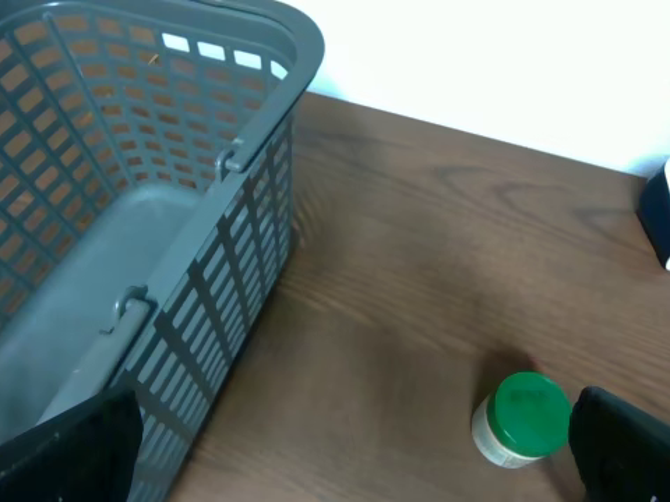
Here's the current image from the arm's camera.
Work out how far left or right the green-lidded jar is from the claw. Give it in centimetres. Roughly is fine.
Should be 14 cm to the right.
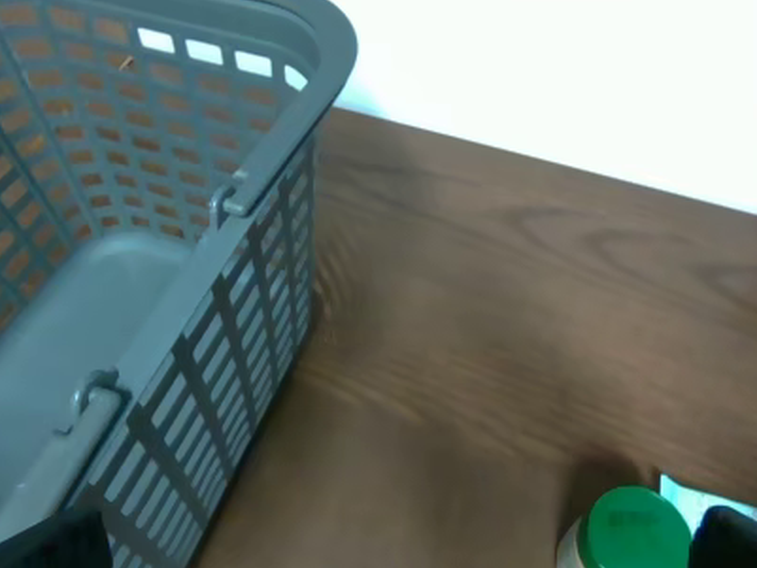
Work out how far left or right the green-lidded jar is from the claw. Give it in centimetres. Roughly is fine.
Should be 14 cm to the right.
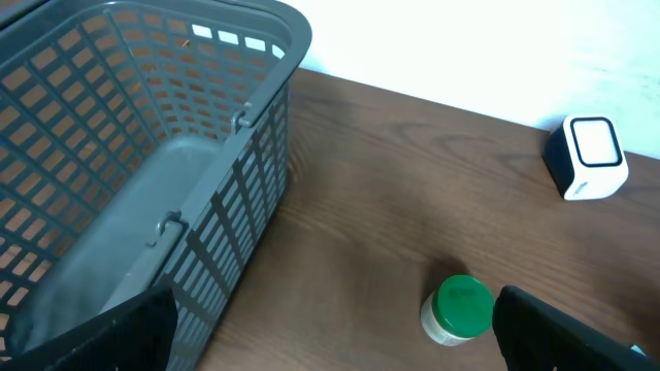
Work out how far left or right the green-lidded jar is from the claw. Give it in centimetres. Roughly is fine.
Should be 14 cm to the right.
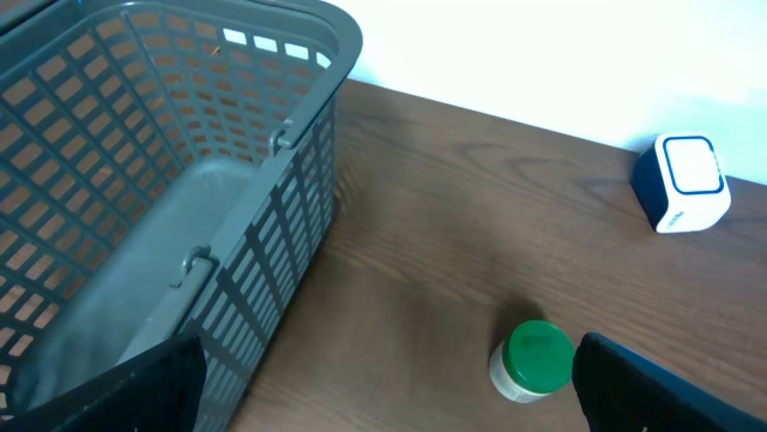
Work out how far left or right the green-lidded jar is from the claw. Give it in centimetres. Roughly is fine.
Should be 14 cm to the right.
